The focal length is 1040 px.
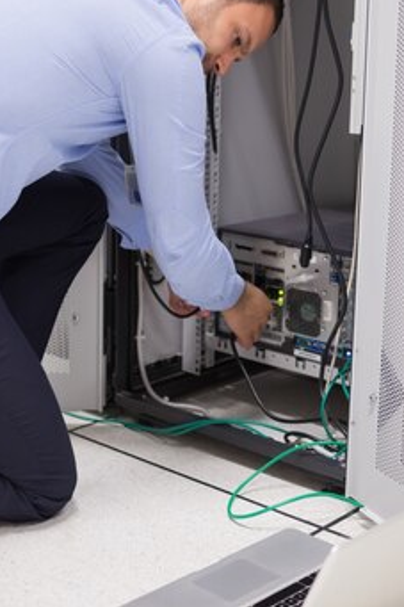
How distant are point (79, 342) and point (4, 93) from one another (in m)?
0.84

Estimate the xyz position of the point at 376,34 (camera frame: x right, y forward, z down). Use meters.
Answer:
(0.31, 1.80, -0.47)

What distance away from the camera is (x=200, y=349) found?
8.35ft

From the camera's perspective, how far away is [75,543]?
1.86m

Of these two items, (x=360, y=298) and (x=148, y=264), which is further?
(x=148, y=264)

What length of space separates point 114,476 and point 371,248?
28.1 inches

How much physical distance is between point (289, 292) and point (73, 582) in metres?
0.87

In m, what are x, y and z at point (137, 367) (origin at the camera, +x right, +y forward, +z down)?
(-0.15, 2.46, 0.15)

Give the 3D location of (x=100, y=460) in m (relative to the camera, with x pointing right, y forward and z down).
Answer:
(-0.21, 2.23, 0.33)

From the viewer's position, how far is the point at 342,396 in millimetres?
2588

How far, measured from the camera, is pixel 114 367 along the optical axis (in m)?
2.44

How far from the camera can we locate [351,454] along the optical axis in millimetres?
1993

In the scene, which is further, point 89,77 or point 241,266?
point 241,266

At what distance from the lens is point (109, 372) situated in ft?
8.05

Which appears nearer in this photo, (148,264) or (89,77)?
(89,77)

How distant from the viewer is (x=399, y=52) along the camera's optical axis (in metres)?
1.77

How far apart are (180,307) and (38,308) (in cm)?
40

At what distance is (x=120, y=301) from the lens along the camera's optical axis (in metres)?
2.38

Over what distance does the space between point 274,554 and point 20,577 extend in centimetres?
43

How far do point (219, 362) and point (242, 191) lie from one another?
1.44ft

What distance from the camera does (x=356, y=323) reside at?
6.33 ft
